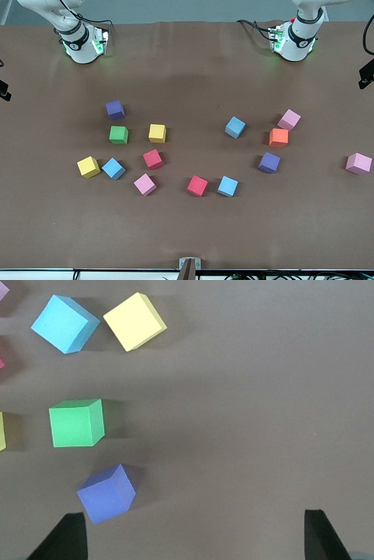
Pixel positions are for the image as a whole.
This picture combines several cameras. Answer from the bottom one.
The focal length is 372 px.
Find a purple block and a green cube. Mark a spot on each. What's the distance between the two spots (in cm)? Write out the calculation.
Purple block: pixel (106, 493), depth ≈ 56.5 cm
Green cube: pixel (77, 423), depth ≈ 54.7 cm
Gap across the image ≈ 11.5 cm
Depth gap = 56.5 − 54.7 = 1.8 cm
Straight-line distance = √(gap across the image² + depth gap²) = √(11.5² + 1.8²) = 11.6 cm
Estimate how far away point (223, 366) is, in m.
0.592
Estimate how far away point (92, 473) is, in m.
0.623
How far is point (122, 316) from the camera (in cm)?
51.8
